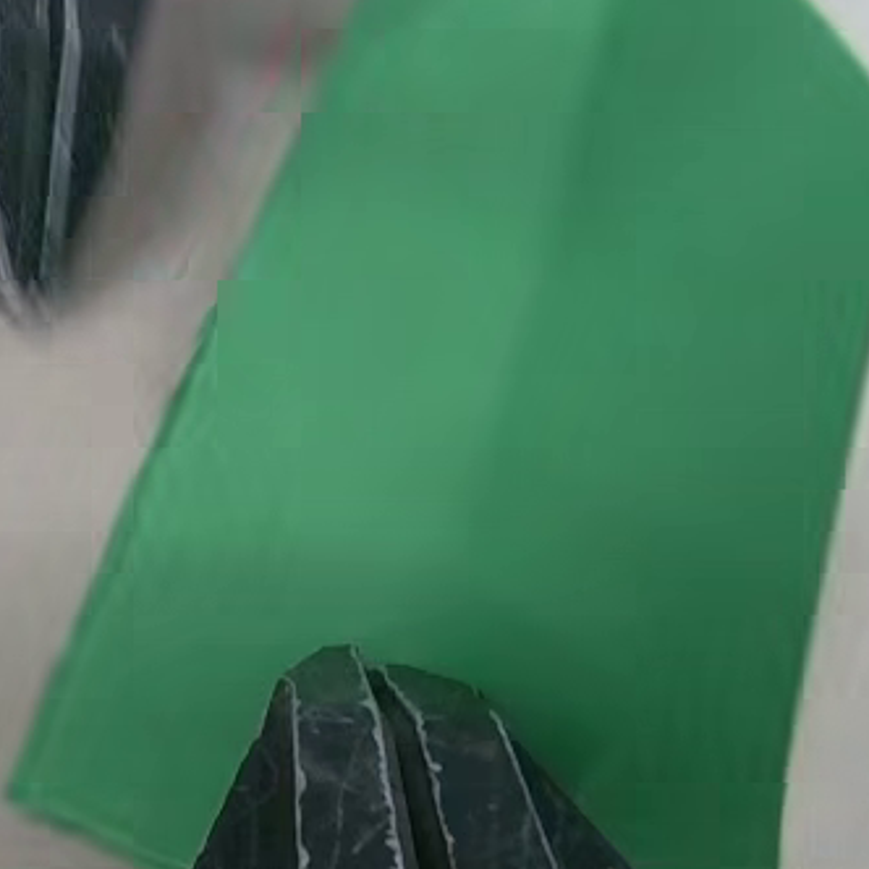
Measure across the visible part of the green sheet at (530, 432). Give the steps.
Actual span ≈ 7.1 cm
Edges: (212, 324), (829, 534)
Span in pixels = √((829 - 212)² + (534 - 324)²) = 652 px
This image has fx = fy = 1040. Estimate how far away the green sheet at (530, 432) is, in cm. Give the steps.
Distance from the camera = focal length · actual span / span in pixels = 1040 · 7.1 / 652 = 11.3 cm
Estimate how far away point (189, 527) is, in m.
0.107
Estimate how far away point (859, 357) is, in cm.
11.8
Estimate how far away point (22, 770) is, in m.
0.098
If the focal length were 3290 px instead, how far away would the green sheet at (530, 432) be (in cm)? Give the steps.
Distance from the camera = focal length · actual span / span in pixels = 3290 · 7.1 / 652 = 35.8 cm
